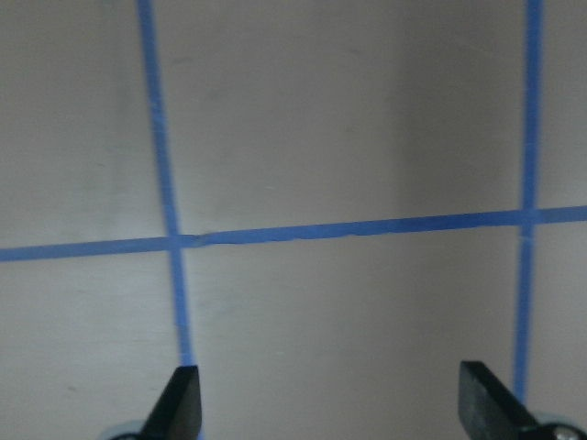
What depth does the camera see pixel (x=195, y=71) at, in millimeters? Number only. 275
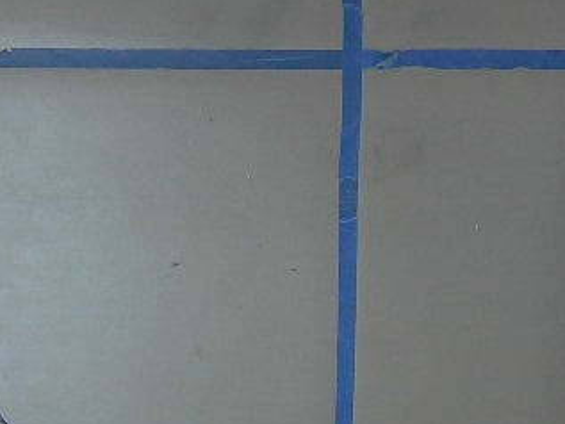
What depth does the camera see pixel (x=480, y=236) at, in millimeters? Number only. 445
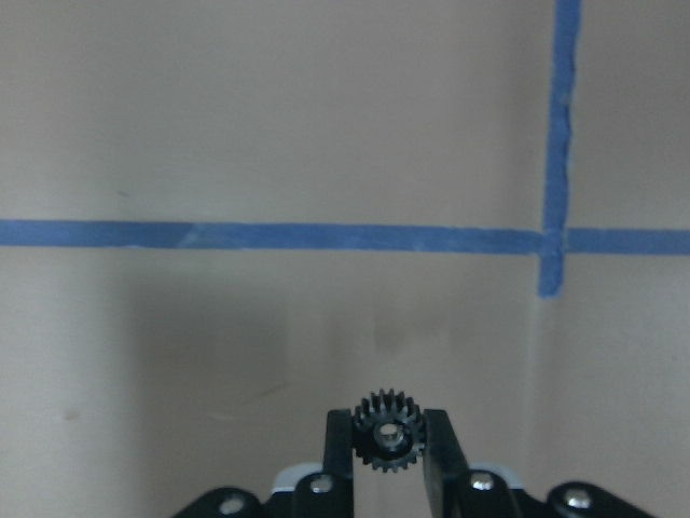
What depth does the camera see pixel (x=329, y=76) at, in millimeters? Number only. 182
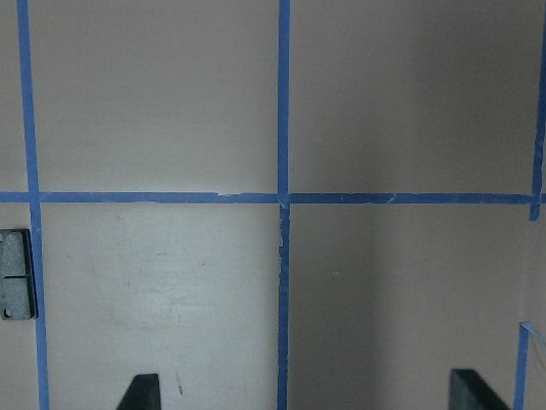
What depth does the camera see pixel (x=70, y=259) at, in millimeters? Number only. 456
